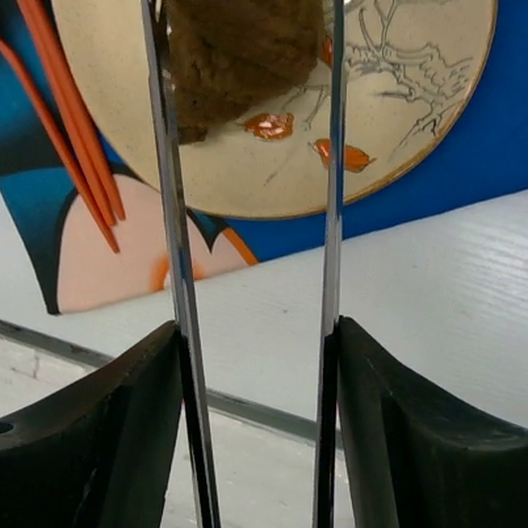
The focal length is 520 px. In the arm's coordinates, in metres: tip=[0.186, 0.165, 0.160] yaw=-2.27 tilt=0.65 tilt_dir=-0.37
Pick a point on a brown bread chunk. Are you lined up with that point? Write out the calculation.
Brown bread chunk: at (244, 22)
Where the gripper would land if it went straight down: (327, 236)
Error right in the image ~ -0.031 m
Error up in the image ~ 0.097 m
Image right, in the arm's axes = (cos(yaw), sin(yaw)) = (cos(-2.27), sin(-2.27)) = (-0.644, -0.765)
Image up, in the arm's axes = (-sin(yaw), cos(yaw)) = (0.765, -0.644)
Move = error right * image right + error up * image up = -0.031 * (-0.644, -0.765) + 0.097 * (0.765, -0.644) = (0.094, -0.039) m
New position = tip + move = (0.186, 0.165) + (0.094, -0.039) = (0.280, 0.126) m
Distance to move = sqrt(0.094**2 + (-0.039)**2) = 0.102 m
Lined up (within 0.02 m)? 0.102 >= 0.02, so no
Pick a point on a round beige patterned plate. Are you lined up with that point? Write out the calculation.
Round beige patterned plate: at (427, 88)
Where the gripper would land if it went straight down: (327, 236)
Error right in the image ~ 0.045 m
Error up in the image ~ 0.071 m
Image right, in the arm's axes = (cos(yaw), sin(yaw)) = (cos(-2.27), sin(-2.27)) = (-0.644, -0.765)
Image up, in the arm's axes = (-sin(yaw), cos(yaw)) = (0.765, -0.644)
Move = error right * image right + error up * image up = 0.045 * (-0.644, -0.765) + 0.071 * (0.765, -0.644) = (0.025, -0.080) m
New position = tip + move = (0.186, 0.165) + (0.025, -0.080) = (0.211, 0.085) m
Distance to move = sqrt(0.025**2 + (-0.080)**2) = 0.084 m
Lined up (within 0.02 m)? 0.084 >= 0.02, so no
